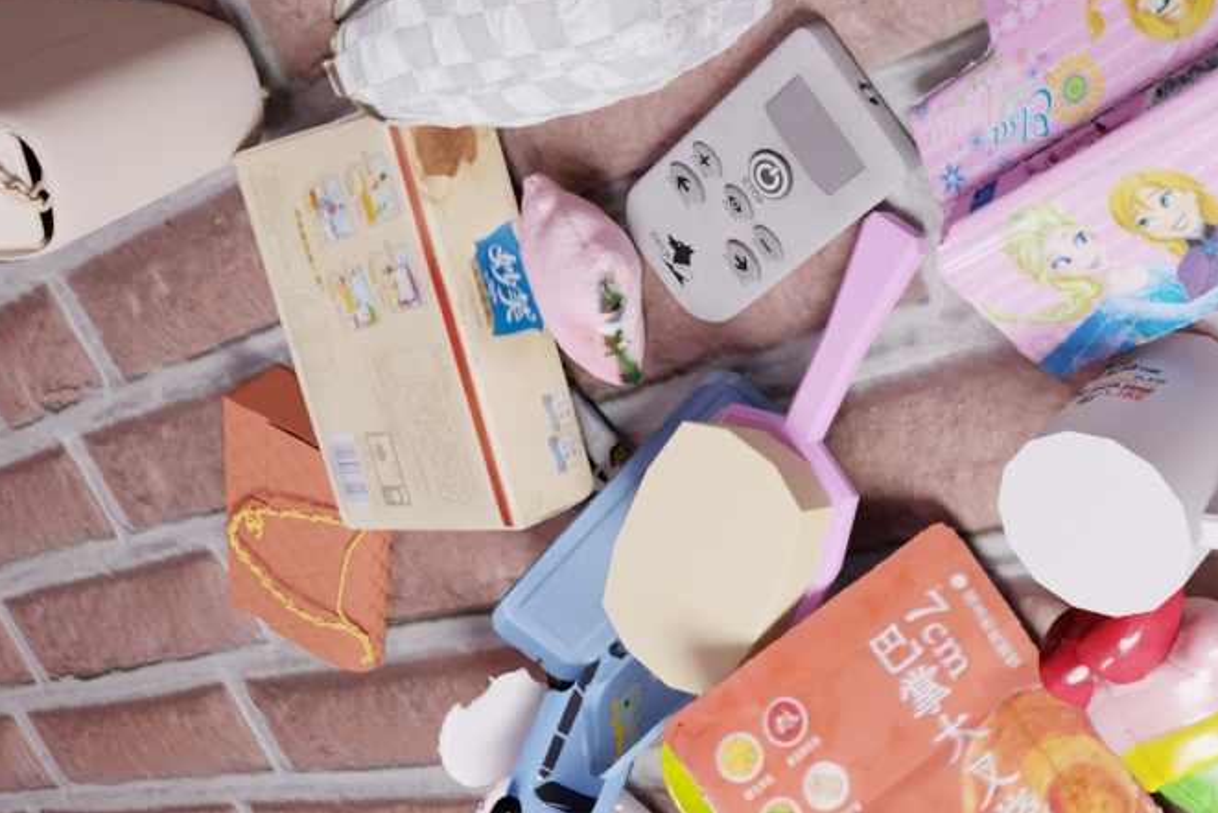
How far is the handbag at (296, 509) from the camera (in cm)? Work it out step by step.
Opposite edges: (290, 368), (299, 647)
Physical size ≈ 16.9 cm
Size in the image = √((299 − 290)² + (647 − 368)²) = 279 px
Focal length ≈ 1690 px
Depth = focal length × physical size ÷ size in the image = 1690 × 16.9 ÷ 279 = 102.4 cm
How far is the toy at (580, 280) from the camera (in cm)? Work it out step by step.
Opposite edges: (545, 175), (619, 387)
Physical size ≈ 10.4 cm
Size in the image = √((619 − 545)² + (387 − 175)²) = 225 px
Depth = focal length × physical size ÷ size in the image = 1690 × 10.4 ÷ 225 = 78.1 cm
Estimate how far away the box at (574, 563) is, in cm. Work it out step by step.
Opposite edges: (764, 394), (527, 656)
Physical size ≈ 17.2 cm
Size in the image = √((764 − 527)² + (656 − 394)²) = 353 px
Depth = focal length × physical size ÷ size in the image = 1690 × 17.2 ÷ 353 = 82.3 cm
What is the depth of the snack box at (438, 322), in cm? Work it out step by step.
Opposite edges: (356, 113), (475, 531)
Physical size ≈ 21.7 cm
Size in the image = √((475 − 356)² + (531 − 113)²) = 435 px
Depth = focal length × physical size ÷ size in the image = 1690 × 21.7 ÷ 435 = 84.3 cm
